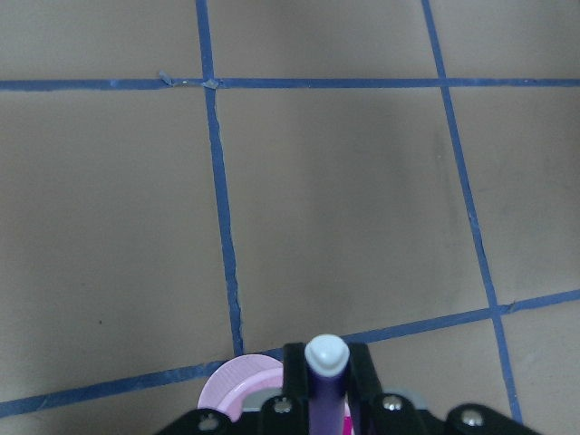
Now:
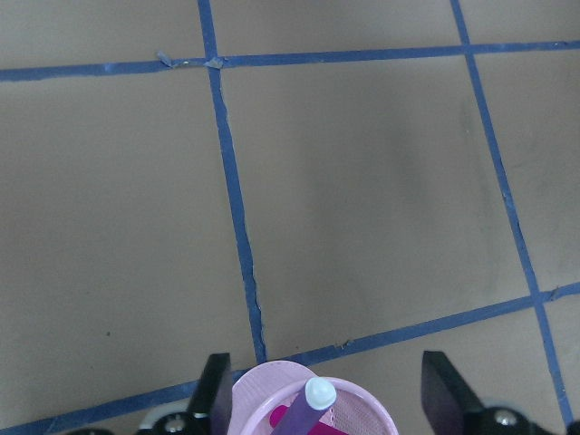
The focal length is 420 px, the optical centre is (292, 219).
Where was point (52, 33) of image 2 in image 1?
[66, 50]
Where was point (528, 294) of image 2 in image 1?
[487, 306]
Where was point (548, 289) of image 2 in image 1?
[506, 303]
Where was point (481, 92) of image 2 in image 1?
[453, 121]
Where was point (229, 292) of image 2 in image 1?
[213, 290]
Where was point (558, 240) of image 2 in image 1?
[517, 259]
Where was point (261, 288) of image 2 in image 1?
[242, 288]
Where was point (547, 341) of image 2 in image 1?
[503, 350]
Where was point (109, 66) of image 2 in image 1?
[113, 82]
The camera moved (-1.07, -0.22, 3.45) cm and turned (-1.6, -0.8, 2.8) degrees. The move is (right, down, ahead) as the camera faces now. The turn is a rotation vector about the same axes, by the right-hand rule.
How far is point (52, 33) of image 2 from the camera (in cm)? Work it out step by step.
Same point in image 1: (66, 50)
Lens distortion: small
Without the rotation = (66, 50) rotated by (1.6, 0.8, -2.8) degrees = (63, 49)
Shift in y = 49 - 33 = 16 px
Pixels from centre = 49 - 219 = -170 px
Depth = (focal length · move down - pixels from centre · move ahead) / shift = (420 · (-0.22) - (-170) · 3.45) / 16 = (-92.4 - (-586.5)) / 16 = 494.1 / 16 = 30.9 cm
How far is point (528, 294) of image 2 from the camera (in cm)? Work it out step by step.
Same point in image 1: (487, 306)
Lens distortion: small
Without the rotation = (487, 306) rotated by (1.6, 0.8, -2.8) degrees = (497, 285)
Shift in x = 497 - 528 = -31 px
Pixels from centre = 497 - 292 = 205 px
Depth = (focal length · move right - pixels from centre · move ahead) / shift = (420 · (-1.07) - 205 · 3.45) / (-31) = (-449.4 - 707.25) / (-31) = -1156.65 / (-31) = 37.3 cm
